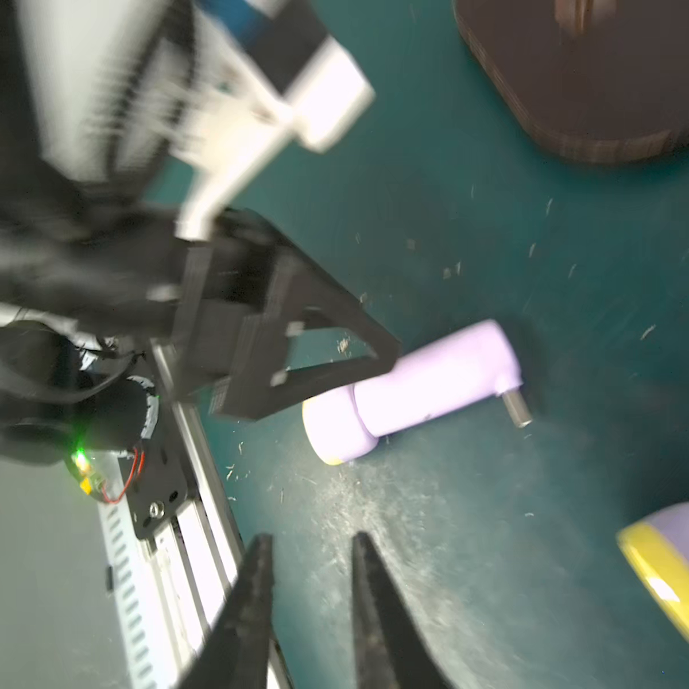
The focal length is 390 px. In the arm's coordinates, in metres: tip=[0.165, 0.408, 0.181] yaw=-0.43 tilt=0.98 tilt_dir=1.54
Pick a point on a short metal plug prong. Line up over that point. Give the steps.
Short metal plug prong: pixel (515, 407)
Going straight down, the gripper lands at: (446, 533)
Offset right in the picture ≈ 0.047 m
Offset up in the picture ≈ 0.061 m
Picture right, in the arm's axes = (cos(yaw), sin(yaw)) = (cos(-0.43), sin(-0.43)) = (0.909, -0.417)
Picture up, in the arm's axes = (-sin(yaw), cos(yaw)) = (0.417, 0.909)
Move = offset right · picture right + offset up · picture up = 0.047 · (0.909, -0.417) + 0.061 · (0.417, 0.909) = (0.068, 0.036) m
Target = tip + move = (0.165, 0.408) + (0.068, 0.036) = (0.233, 0.444) m
Distance to move = √(0.068² + 0.036²) = 0.077 m
Already lined up (within 0.02 m)? 0.077 ≥ 0.02, so no
